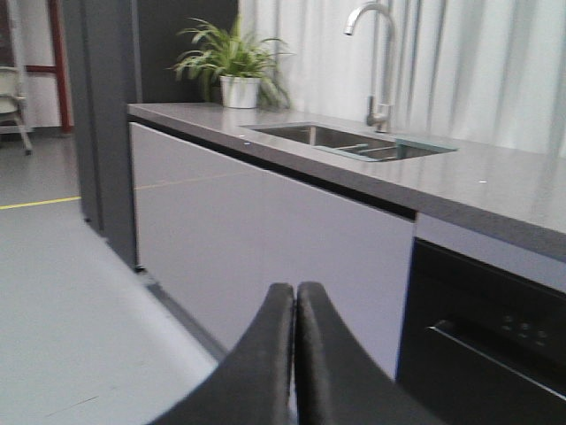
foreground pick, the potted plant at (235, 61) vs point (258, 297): Point (258, 297).
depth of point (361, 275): 0.95 m.
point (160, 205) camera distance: 1.76 m.
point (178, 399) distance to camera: 1.39 m.
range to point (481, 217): 0.72 m.
